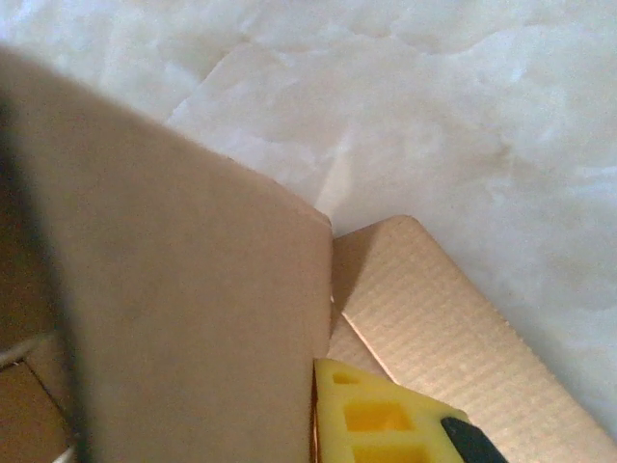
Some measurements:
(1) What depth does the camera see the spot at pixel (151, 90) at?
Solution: 200 mm
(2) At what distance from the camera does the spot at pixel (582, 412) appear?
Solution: 123 mm
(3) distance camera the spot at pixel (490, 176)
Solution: 143 mm
